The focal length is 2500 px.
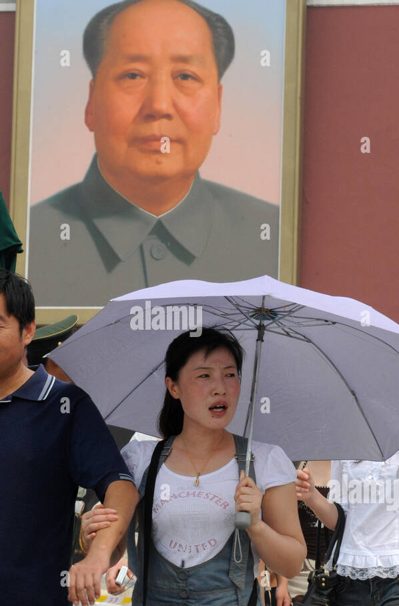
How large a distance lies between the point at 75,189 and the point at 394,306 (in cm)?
441

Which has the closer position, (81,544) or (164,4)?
(81,544)

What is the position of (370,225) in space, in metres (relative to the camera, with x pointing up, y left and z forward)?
(0.99, -2.20, 32.09)

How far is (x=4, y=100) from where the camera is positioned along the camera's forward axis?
33.8 m

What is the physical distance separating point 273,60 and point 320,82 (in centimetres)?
87

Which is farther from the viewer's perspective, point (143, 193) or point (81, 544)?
point (143, 193)

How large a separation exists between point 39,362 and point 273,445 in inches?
236

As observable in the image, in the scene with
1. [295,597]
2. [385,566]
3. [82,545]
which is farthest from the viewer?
[295,597]

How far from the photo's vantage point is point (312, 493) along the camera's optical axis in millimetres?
11322

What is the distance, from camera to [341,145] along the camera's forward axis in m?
32.3

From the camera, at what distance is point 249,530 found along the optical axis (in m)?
7.72

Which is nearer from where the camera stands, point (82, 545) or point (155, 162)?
point (82, 545)

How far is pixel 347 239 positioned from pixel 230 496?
2430cm

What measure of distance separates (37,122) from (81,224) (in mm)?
1522

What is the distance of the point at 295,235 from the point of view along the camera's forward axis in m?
31.4

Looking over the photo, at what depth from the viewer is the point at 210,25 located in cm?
3205

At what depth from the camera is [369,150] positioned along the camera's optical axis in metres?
32.2

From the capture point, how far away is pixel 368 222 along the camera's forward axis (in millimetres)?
32088

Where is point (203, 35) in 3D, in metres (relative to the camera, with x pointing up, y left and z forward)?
(3.43, -0.05, 32.07)

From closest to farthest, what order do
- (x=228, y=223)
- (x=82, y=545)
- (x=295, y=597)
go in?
(x=82, y=545), (x=295, y=597), (x=228, y=223)

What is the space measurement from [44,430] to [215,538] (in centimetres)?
64

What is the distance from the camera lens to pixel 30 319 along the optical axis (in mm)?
8283

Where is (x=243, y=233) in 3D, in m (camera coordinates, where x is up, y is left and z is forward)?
(0.88, -0.56, 31.49)
